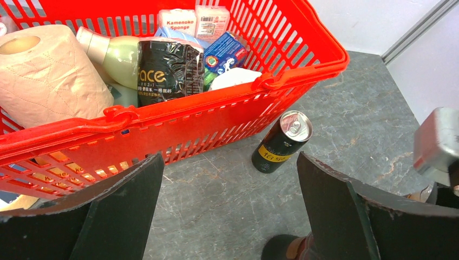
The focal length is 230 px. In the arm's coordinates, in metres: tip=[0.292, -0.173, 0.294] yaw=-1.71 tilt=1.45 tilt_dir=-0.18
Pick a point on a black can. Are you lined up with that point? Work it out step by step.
Black can: pixel (289, 135)
Going straight down, the gripper lands at: (186, 231)
Error right in the picture ≈ 0.124 m
Error up in the picture ≈ 0.114 m
Picture right, in the arm's axes = (cos(yaw), sin(yaw)) = (cos(-1.71), sin(-1.71)) = (-0.139, -0.990)
Picture up, in the arm's axes = (-sin(yaw), cos(yaw)) = (0.990, -0.139)
Move = error right × picture right + error up × picture up = 0.124 × (-0.139, -0.990) + 0.114 × (0.990, -0.139) = (0.096, -0.139) m
Target = tip + move = (0.292, -0.173) + (0.096, -0.139) = (0.388, -0.312) m
Length of the move = √(0.096² + (-0.139)²) = 0.169 m
Lined up (within 0.02 m)? 0.169 ≥ 0.02, so no
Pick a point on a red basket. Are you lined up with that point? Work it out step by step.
Red basket: pixel (217, 122)
Going straight down, the gripper lands at: (186, 231)
Error right in the picture ≈ 0.015 m
Error up in the picture ≈ 0.116 m
Picture right, in the arm's axes = (cos(yaw), sin(yaw)) = (cos(-1.71), sin(-1.71)) = (-0.139, -0.990)
Picture up, in the arm's axes = (-sin(yaw), cos(yaw)) = (0.990, -0.139)
Move = error right × picture right + error up × picture up = 0.015 × (-0.139, -0.990) + 0.116 × (0.990, -0.139) = (0.113, -0.031) m
Target = tip + move = (0.292, -0.173) + (0.113, -0.031) = (0.405, -0.204) m
Length of the move = √(0.113² + (-0.031)²) = 0.117 m
Lined up (within 0.02 m)? 0.117 ≥ 0.02, so no
